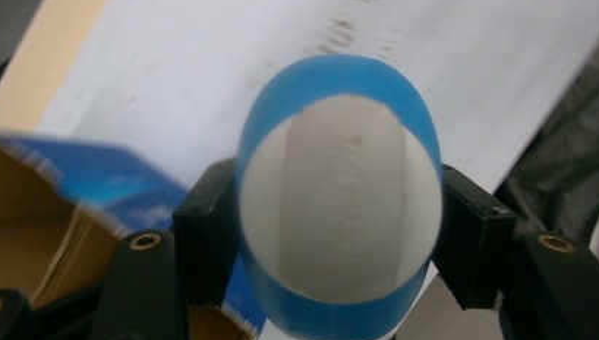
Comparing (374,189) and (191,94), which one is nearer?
(374,189)

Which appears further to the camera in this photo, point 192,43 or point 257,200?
point 192,43

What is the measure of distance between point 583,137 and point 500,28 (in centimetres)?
21.4

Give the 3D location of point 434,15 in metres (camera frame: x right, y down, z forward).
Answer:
(0.149, -0.170, 0.349)

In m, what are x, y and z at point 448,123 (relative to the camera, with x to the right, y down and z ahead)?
(0.165, -0.051, 0.352)

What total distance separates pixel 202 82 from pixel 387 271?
1.167 feet

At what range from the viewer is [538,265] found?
63 millimetres

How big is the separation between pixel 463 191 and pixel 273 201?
0.051 meters

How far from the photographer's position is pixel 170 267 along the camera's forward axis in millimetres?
63

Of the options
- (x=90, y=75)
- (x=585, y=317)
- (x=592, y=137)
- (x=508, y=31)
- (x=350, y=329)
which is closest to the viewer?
(x=585, y=317)

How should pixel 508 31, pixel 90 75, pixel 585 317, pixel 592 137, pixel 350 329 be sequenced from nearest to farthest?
pixel 585 317
pixel 350 329
pixel 508 31
pixel 90 75
pixel 592 137

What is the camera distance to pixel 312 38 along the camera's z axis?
1.188ft

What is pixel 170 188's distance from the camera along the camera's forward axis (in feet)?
1.132

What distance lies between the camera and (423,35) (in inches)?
13.83

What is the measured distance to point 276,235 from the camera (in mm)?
70

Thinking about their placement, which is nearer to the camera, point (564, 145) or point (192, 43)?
point (192, 43)

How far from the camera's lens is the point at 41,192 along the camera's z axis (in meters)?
0.310

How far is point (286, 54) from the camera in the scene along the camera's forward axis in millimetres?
365

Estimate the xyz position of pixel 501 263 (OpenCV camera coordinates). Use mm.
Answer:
(47, 22, 74)

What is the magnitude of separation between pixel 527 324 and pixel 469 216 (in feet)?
0.080

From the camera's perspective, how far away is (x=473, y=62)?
0.348 meters

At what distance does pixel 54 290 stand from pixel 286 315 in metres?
0.258

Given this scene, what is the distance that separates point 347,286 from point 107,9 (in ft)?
1.497
